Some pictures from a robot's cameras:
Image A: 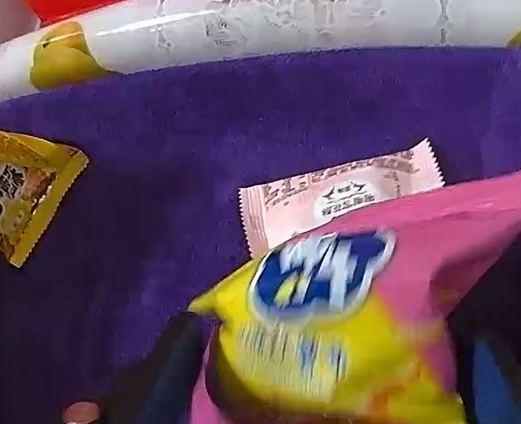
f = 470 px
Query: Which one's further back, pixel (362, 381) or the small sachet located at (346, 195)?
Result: small sachet located at (346, 195)
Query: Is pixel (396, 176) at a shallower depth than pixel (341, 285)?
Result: no
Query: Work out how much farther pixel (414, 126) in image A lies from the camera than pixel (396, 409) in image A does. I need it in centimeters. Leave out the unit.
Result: 9.4
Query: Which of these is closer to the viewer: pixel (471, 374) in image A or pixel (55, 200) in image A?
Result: pixel (471, 374) in image A
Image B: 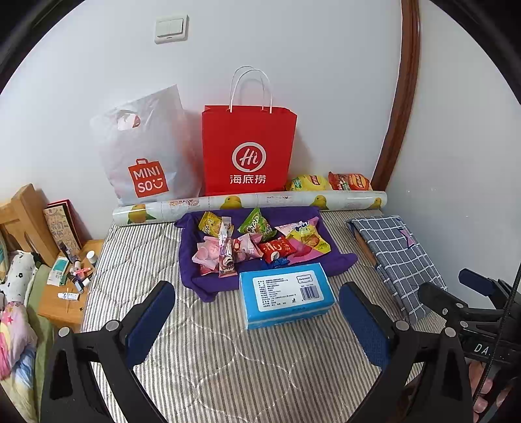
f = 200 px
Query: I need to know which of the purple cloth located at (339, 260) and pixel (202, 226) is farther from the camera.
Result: pixel (202, 226)
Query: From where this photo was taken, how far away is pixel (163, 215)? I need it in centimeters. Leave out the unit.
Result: 46.8
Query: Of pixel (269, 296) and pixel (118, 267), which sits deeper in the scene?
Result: pixel (118, 267)
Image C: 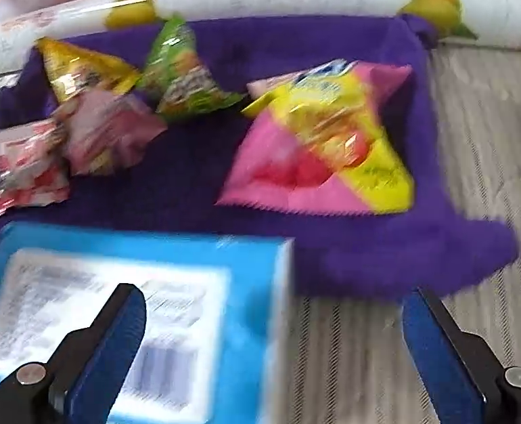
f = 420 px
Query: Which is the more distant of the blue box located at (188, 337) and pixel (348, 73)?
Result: pixel (348, 73)
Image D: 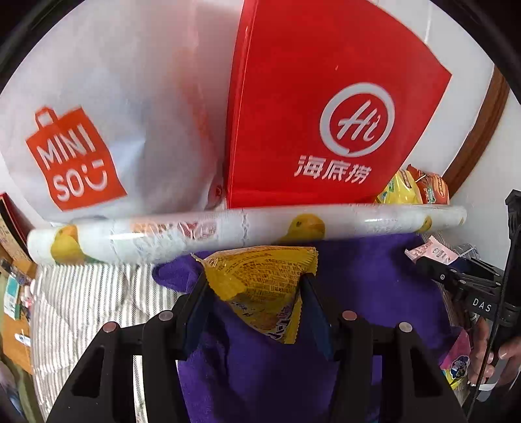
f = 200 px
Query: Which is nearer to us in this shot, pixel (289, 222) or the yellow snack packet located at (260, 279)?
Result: yellow snack packet located at (260, 279)
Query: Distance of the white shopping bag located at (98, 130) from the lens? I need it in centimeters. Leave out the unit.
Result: 9.0
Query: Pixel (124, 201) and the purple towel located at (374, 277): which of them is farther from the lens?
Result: purple towel located at (374, 277)
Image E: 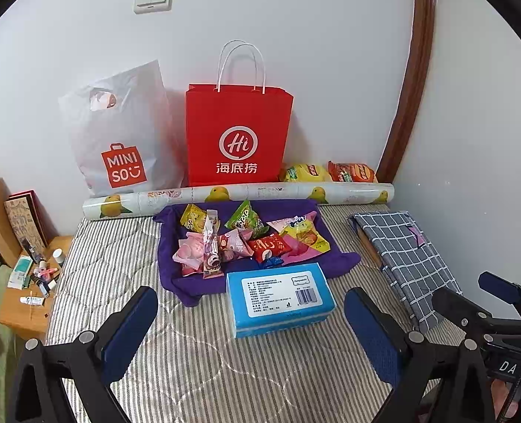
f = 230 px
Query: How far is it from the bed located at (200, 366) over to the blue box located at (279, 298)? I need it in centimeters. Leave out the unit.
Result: 15.7
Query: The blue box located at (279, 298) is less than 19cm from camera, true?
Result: no
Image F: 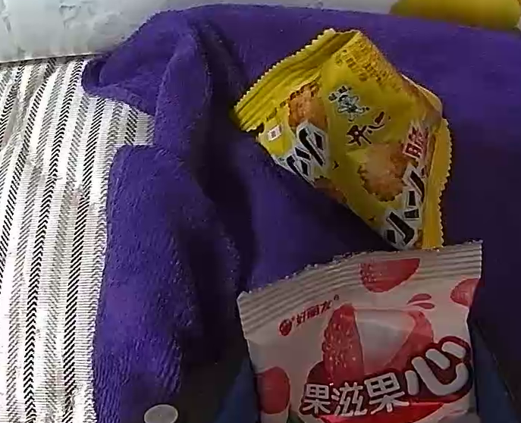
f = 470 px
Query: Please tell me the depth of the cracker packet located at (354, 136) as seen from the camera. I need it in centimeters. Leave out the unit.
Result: 13.1
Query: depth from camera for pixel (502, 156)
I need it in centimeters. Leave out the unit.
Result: 18.0
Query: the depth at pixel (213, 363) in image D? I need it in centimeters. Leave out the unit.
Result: 13.1
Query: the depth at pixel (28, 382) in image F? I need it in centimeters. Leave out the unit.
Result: 14.0
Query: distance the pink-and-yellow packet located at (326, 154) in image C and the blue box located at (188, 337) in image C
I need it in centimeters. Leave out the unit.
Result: 12.2
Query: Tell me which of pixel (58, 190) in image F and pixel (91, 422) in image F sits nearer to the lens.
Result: pixel (91, 422) in image F
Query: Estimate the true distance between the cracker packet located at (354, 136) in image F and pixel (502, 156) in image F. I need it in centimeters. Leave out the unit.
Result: 9.0
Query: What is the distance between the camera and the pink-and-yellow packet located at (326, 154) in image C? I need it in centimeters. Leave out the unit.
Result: 22.2
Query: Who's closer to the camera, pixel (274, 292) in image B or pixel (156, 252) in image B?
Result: pixel (274, 292) in image B
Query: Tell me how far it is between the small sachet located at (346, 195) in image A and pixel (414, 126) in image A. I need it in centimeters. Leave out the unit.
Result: 4.4
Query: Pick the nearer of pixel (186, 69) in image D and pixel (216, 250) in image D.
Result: pixel (186, 69) in image D
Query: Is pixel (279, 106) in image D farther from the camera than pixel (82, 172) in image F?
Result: no
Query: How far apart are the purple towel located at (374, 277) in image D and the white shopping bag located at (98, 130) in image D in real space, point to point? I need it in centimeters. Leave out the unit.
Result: 32.4
